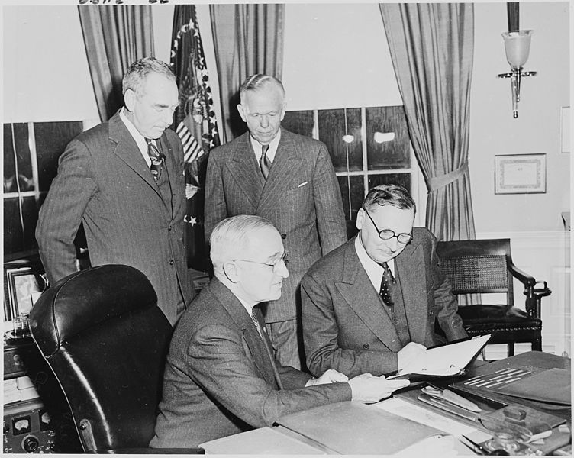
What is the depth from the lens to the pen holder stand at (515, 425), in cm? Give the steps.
Edge pixels: (480, 415), (551, 429)
Real size parallel to the image plane ~ 17.1 cm
Size in the image = sqrt((551 - 480)**2 + (429 - 415)**2) = 72 px
Focal length ~ 630 px
Distance from the camera = focal length * real size / size in the image = 630 * 17.1 / 72 = 149.6 cm
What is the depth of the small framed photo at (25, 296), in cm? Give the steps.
Edge pixels: (24, 267), (24, 315)
Real size parallel to the image plane ~ 27.0 cm
Size in the image = 315 - 267 = 48 px
Distance from the camera = focal length * real size / size in the image = 630 * 27.0 / 48 = 354.4 cm
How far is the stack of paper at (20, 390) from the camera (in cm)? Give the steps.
Edge pixels: (3, 399), (37, 392)
Real size parallel to the image plane ~ 21.2 cm
Size in the image = sqrt((37 - 3)**2 + (399 - 392)**2) = 35 px
Distance from the camera = focal length * real size / size in the image = 630 * 21.2 / 35 = 381.6 cm
